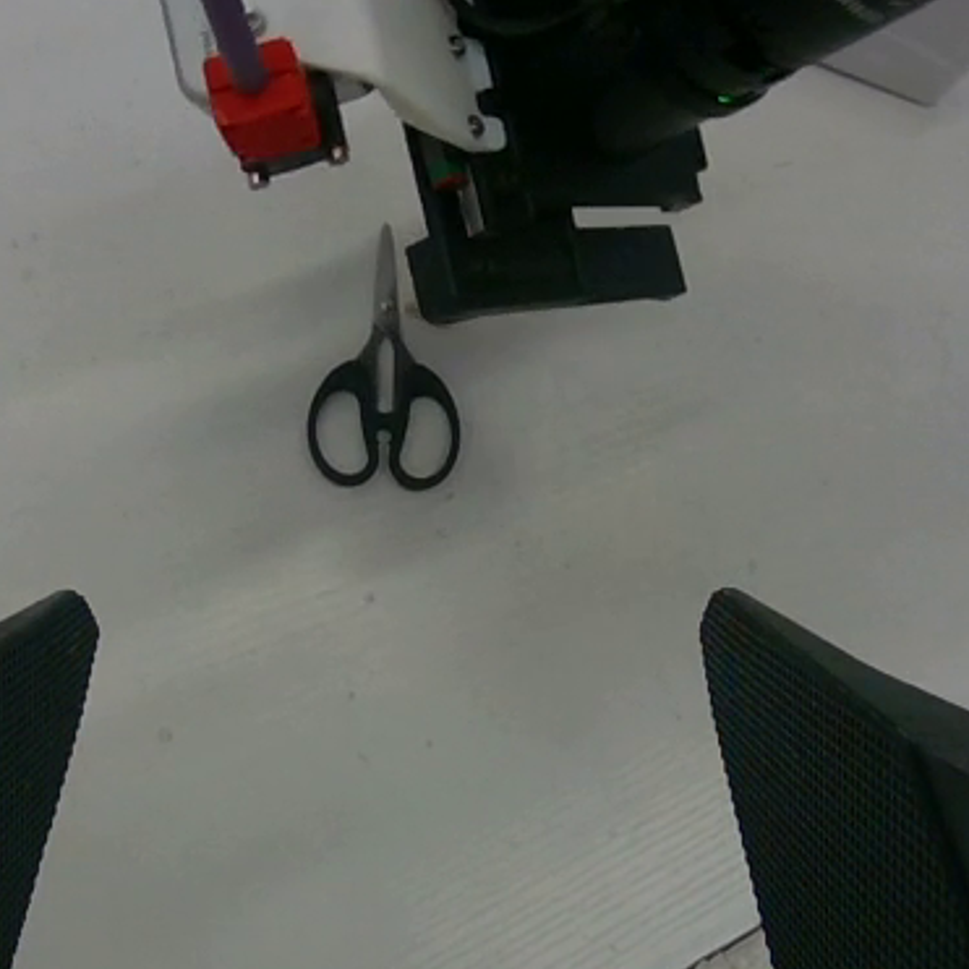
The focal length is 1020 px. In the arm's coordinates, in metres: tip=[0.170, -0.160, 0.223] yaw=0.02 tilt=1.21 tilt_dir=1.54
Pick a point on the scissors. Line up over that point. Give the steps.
Scissors: at (353, 380)
Where the gripper would land: (330, 787)
Gap right in the picture: about 0.003 m
Gap up in the picture: about 0.152 m
Picture right, in the arm's axes = (cos(yaw), sin(yaw)) = (cos(0.02), sin(0.02)) = (1.000, 0.020)
Picture up, in the arm's axes = (-sin(yaw), cos(yaw)) = (-0.020, 1.000)
Move = gap right * picture right + gap up * picture up = 0.003 * (1.000, 0.020) + 0.152 * (-0.020, 1.000) = (0.000, 0.152) m
Goal = tip + move = (0.170, -0.160) + (0.000, 0.152) = (0.170, -0.008) m
Distance to move = sqrt(0.000^2 + 0.152^2) = 0.152 m
Lined up to begin with (within 0.02 m)? 0.152 >= 0.02, so no
